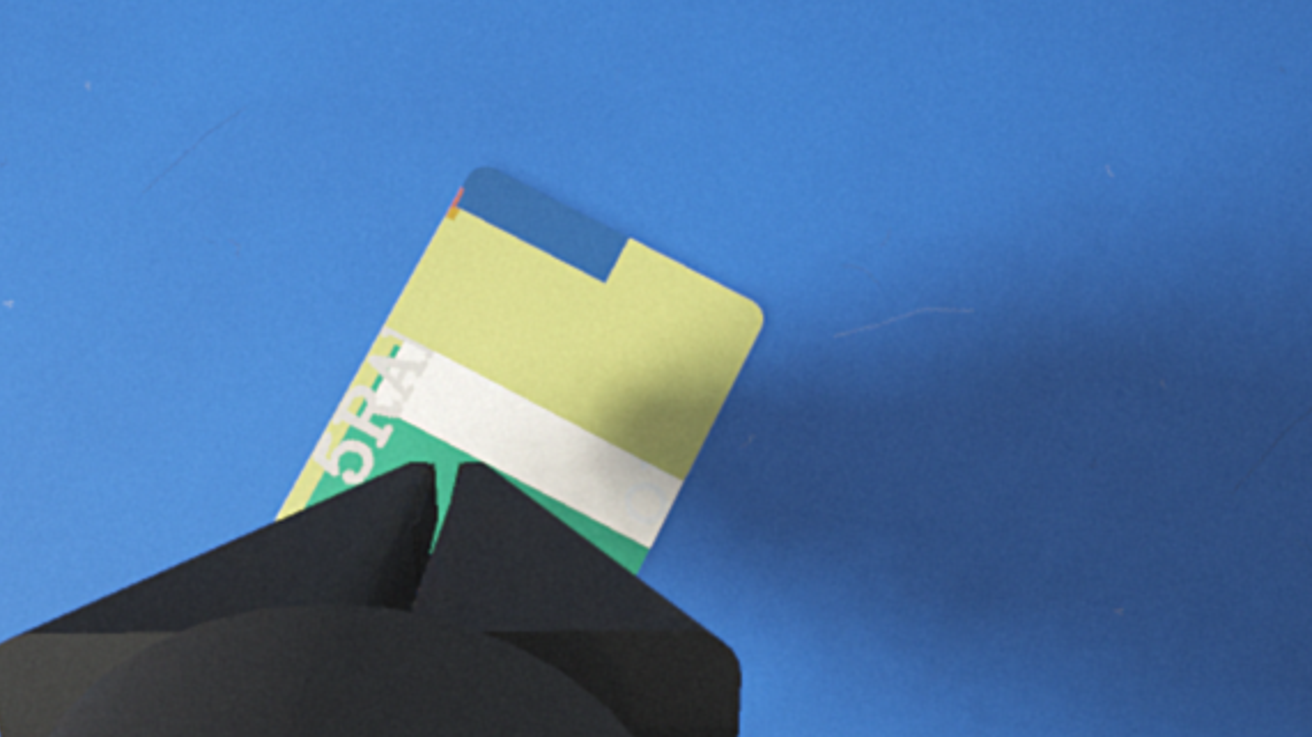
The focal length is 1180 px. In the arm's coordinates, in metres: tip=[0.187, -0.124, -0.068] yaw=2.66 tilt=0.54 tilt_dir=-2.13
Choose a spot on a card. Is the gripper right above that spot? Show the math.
Card: at (543, 368)
Where the gripper would land: (463, 493)
Gap right in the picture ≈ 0.013 m
Gap up in the picture ≈ 0.020 m
Picture right, in the arm's axes = (cos(yaw), sin(yaw)) = (cos(2.66), sin(2.66)) = (-0.886, 0.463)
Picture up, in the arm's axes = (-sin(yaw), cos(yaw)) = (-0.463, -0.886)
Move = gap right * picture right + gap up * picture up = 0.013 * (-0.886, 0.463) + 0.020 * (-0.463, -0.886) = (-0.021, -0.012) m
New position = tip + move = (0.187, -0.124) + (-0.021, -0.012) = (0.166, -0.136) m
Distance to move = sqrt((-0.021)^2 + (-0.012)^2) = 0.024 m
Lined up (within 0.02 m)? 0.024 >= 0.02, so no
